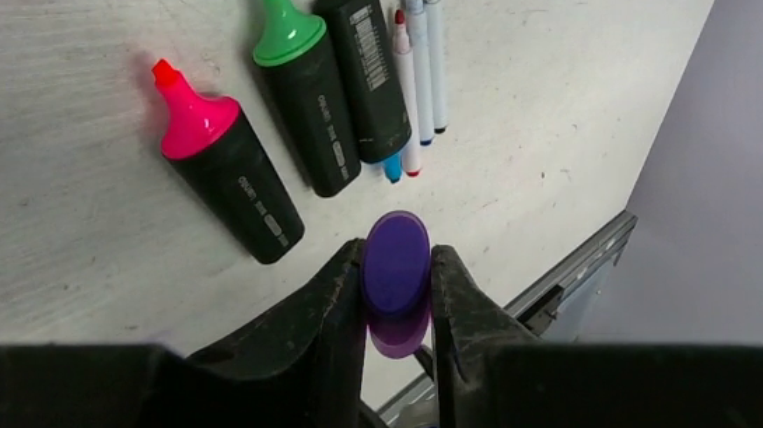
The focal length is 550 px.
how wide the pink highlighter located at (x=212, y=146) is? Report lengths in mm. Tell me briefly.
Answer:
Probably around 26 mm.
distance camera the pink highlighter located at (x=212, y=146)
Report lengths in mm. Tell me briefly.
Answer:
165 mm.
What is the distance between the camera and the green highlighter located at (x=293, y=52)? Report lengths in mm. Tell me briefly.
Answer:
Roughly 171 mm.
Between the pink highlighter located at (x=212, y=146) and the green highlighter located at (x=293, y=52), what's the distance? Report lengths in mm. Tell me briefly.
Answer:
It's about 38 mm.
